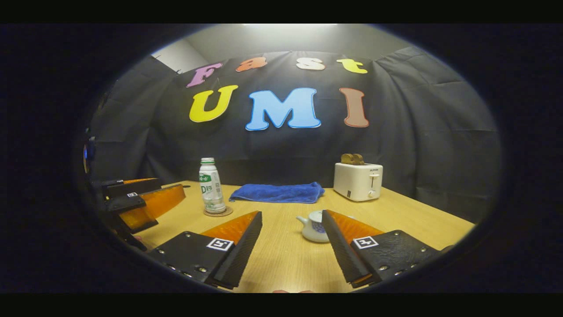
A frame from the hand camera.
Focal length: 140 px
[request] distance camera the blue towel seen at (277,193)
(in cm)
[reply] That's 52.5 centimetres.
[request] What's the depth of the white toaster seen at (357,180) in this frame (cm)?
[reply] Roughly 43.2 centimetres.
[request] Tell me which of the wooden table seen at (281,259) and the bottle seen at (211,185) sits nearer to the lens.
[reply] The wooden table is in front.
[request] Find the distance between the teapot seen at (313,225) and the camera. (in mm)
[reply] The depth is 237 millimetres.
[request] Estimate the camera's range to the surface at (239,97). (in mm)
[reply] I'd say 687 millimetres.
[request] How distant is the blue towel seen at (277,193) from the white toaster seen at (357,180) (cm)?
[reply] Looks like 30.5 centimetres.
